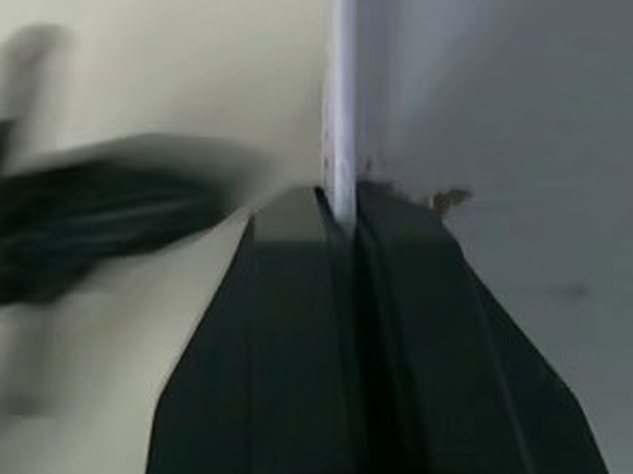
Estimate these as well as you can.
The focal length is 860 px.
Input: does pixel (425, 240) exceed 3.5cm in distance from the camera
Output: yes
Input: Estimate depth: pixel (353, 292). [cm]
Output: ~7.6cm
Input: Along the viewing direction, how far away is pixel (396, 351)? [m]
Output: ~0.069m
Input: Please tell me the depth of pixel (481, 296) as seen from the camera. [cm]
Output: ~7.3cm
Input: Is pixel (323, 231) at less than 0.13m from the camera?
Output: yes
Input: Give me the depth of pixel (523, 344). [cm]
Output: ~7.0cm
